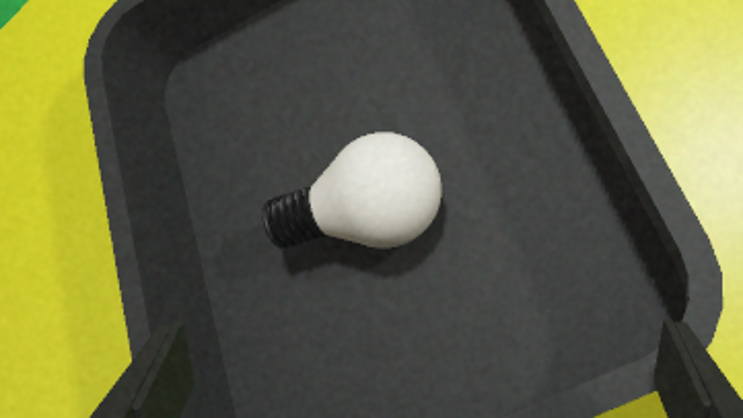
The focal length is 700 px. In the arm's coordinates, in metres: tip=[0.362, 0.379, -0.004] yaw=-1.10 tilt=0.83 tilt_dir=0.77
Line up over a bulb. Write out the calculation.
Bulb: pixel (363, 196)
Going straight down, the gripper lands at: (499, 362)
Offset right in the picture ~ -0.030 m
Offset up in the picture ~ 0.044 m
Picture right, in the arm's axes = (cos(yaw), sin(yaw)) = (cos(-1.10), sin(-1.10)) = (0.454, -0.891)
Picture up, in the arm's axes = (-sin(yaw), cos(yaw)) = (0.891, 0.454)
Move = offset right * picture right + offset up * picture up = -0.030 * (0.454, -0.891) + 0.044 * (0.891, 0.454) = (0.026, 0.047) m
Goal = tip + move = (0.362, 0.379) + (0.026, 0.047) = (0.388, 0.426) m
Distance to move = sqrt(0.026**2 + 0.047**2) = 0.054 m
Lined up before moving (within 0.02 m)? 0.054 >= 0.02, so no
